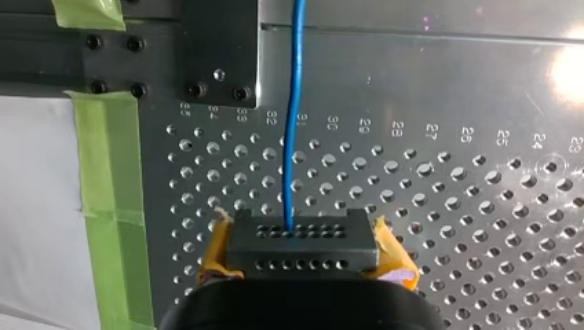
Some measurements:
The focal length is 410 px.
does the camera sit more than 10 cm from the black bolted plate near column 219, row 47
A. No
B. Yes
B.

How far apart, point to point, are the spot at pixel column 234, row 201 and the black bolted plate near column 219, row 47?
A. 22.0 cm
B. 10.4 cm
B.

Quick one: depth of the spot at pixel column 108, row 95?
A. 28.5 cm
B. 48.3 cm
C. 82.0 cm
A.

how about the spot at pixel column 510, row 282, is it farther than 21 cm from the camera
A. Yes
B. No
A.

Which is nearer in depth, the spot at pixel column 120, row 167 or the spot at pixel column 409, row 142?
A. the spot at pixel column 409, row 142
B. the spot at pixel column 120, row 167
A.

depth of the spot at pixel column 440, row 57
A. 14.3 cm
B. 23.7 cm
B.

